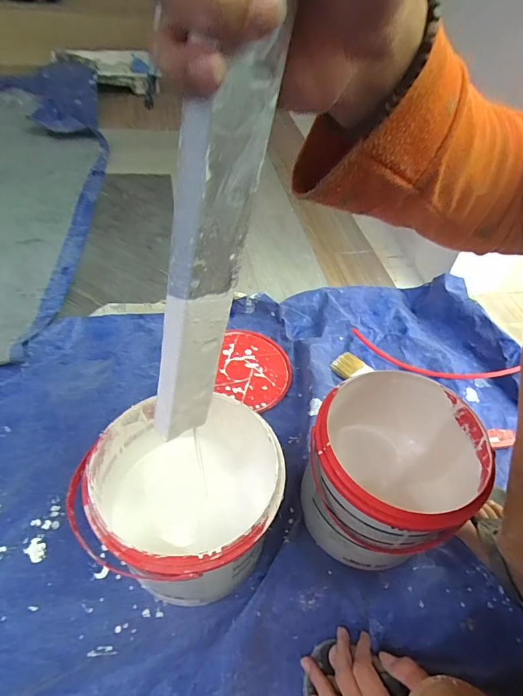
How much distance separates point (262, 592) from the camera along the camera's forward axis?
415mm

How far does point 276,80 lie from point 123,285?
71.6 cm

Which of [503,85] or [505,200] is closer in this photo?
[505,200]

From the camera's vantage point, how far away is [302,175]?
0.262 metres

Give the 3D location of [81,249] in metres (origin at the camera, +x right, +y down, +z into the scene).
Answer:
(-0.396, -0.209, 0.923)

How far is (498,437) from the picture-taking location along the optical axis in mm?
609

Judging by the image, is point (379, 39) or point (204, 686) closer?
point (379, 39)

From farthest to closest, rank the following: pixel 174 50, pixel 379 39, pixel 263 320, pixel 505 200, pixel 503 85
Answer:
pixel 263 320 > pixel 503 85 > pixel 505 200 > pixel 379 39 > pixel 174 50

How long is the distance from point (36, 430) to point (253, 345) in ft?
1.205

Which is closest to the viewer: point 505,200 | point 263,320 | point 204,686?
point 505,200

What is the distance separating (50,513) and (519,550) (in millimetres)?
557

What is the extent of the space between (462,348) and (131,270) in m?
0.693

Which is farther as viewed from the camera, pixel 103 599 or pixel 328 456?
pixel 103 599

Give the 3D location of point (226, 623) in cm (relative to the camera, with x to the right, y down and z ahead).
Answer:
(-3.9, 31.7, 42.3)

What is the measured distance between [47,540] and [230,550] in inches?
11.76

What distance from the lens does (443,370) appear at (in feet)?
2.320

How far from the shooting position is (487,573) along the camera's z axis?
1.521ft

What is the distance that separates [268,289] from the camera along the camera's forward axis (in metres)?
0.884

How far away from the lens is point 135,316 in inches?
29.98

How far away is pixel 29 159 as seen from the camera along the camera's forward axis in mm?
1188

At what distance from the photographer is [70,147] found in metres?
1.284

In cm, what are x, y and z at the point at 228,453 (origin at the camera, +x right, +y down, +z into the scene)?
(-4.1, 13.7, 49.0)

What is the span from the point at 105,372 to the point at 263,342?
0.896ft
